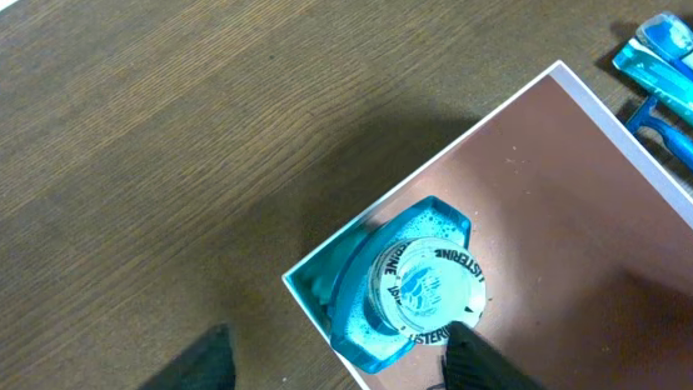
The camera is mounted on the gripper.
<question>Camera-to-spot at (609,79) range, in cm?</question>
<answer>approx. 32.4 cm</answer>
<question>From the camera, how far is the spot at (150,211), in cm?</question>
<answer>approx. 29.6 cm</answer>
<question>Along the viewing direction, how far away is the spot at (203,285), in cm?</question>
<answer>approx. 28.7 cm</answer>
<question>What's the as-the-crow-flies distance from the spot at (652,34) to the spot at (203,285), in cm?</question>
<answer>approx. 39.1 cm</answer>
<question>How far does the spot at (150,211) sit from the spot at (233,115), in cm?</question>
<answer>approx. 9.4 cm</answer>
